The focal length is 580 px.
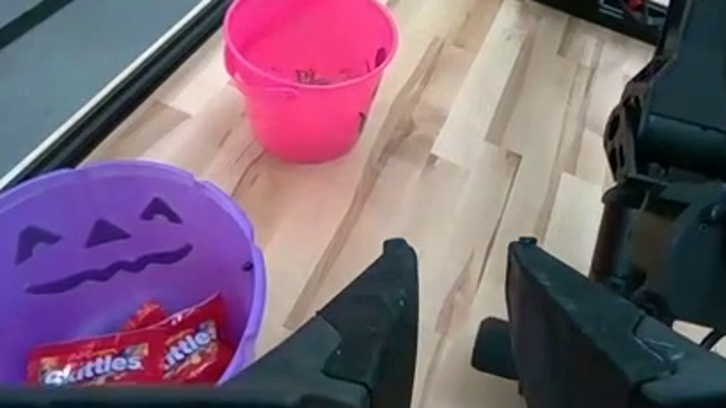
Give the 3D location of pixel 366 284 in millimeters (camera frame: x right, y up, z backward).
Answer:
(1, -12, -87)

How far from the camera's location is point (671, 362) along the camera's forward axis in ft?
0.20

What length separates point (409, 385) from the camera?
0.09 m

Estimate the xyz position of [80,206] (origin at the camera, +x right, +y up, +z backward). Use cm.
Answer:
(-17.4, -0.1, -37.3)

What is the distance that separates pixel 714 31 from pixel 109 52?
1.79 metres

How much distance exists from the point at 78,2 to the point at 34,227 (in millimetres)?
1840

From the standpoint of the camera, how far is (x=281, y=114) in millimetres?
480

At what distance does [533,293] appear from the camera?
0.09 m

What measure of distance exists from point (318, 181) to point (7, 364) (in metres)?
0.27

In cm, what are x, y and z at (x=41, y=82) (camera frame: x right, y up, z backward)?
(-91.3, 35.0, -169.5)

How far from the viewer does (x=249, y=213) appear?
1.669 ft

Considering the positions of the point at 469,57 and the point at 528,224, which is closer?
the point at 528,224

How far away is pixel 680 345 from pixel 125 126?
0.55 m

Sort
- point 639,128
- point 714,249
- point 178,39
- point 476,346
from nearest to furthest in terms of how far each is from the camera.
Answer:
point 714,249 < point 639,128 < point 476,346 < point 178,39

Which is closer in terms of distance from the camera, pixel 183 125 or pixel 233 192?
pixel 233 192

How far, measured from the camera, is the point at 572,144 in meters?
0.60

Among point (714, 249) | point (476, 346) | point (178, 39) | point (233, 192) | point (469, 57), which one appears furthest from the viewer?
point (469, 57)

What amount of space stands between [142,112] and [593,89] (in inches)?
19.41

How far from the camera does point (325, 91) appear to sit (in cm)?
44.7

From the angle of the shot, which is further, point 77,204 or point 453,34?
point 453,34

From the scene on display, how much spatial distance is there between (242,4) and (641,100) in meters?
0.34

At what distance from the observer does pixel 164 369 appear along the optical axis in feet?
1.30

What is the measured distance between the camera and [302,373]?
0.06 metres
